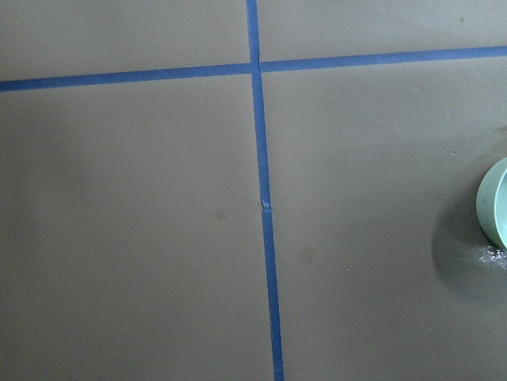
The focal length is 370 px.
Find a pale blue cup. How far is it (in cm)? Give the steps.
Location: (492, 194)
Opposite edges: (491, 167), (491, 240)
Apparent span = 240 - 167 = 73 px
Actual span ~ 6.9 cm
Distance = focal length * actual span / apparent span = 370 * 6.9 / 73 = 35.0 cm
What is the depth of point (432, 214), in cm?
36.4
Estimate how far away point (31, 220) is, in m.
0.35
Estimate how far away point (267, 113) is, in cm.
35.4
